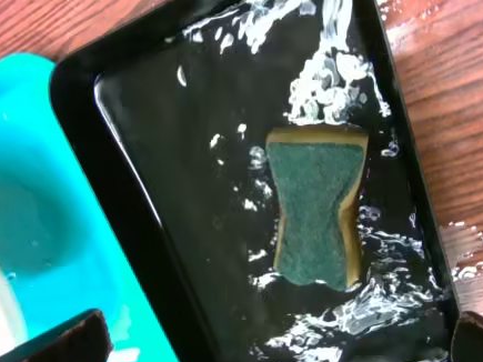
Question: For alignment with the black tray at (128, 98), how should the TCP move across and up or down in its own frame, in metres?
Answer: Left: 0.099 metres / up: 0.033 metres.

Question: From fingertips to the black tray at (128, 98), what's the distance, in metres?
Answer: About 0.198 metres.

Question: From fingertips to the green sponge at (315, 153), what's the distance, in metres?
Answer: About 0.115 metres.

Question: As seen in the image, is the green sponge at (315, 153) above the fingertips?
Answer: Yes.

